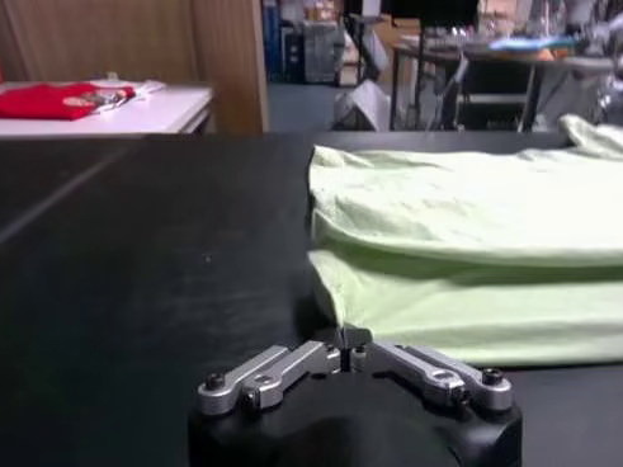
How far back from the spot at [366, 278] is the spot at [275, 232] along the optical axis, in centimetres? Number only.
7.1

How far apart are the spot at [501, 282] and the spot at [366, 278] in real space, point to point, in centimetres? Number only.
8.5

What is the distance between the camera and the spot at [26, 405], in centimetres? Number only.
18.3

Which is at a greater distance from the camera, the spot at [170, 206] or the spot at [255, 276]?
spot at [170, 206]

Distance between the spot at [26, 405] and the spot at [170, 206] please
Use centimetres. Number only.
22.0

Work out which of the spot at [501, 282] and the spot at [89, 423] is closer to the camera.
spot at [89, 423]

